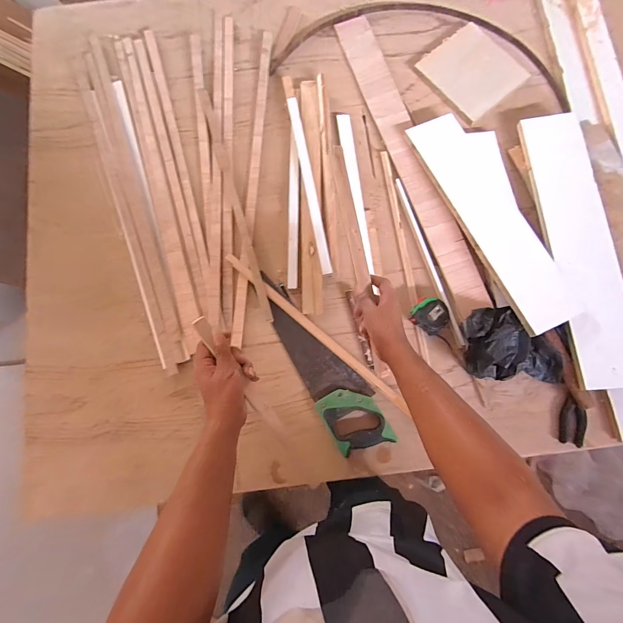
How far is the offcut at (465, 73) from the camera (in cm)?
80.4
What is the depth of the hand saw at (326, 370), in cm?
69.9
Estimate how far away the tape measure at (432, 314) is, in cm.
70.4
